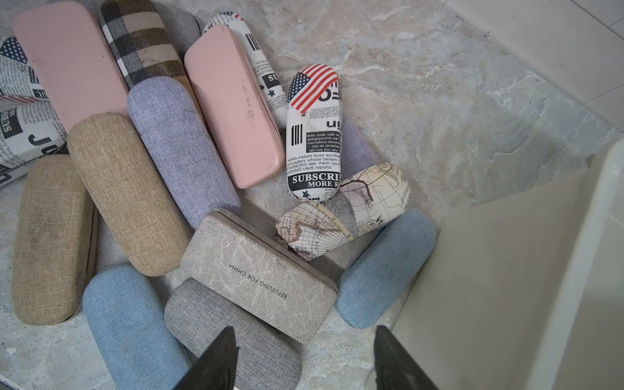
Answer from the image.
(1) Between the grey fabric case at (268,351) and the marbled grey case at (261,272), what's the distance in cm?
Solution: 7.8 centimetres.
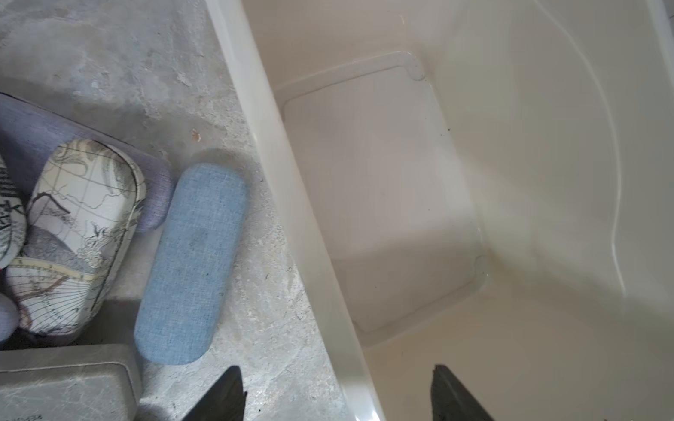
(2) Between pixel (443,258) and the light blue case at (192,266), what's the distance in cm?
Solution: 24.9 centimetres.
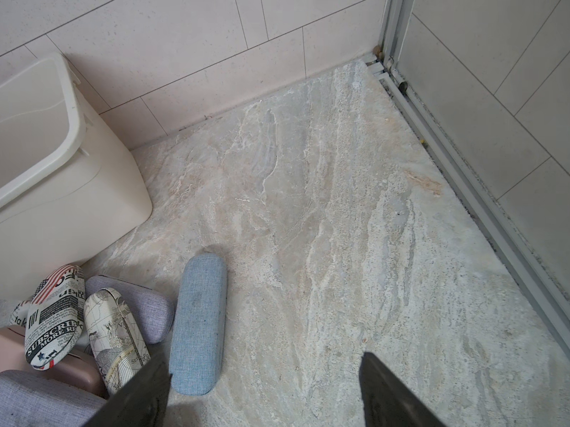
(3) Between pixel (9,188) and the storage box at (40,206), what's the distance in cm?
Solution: 4.2 centimetres.
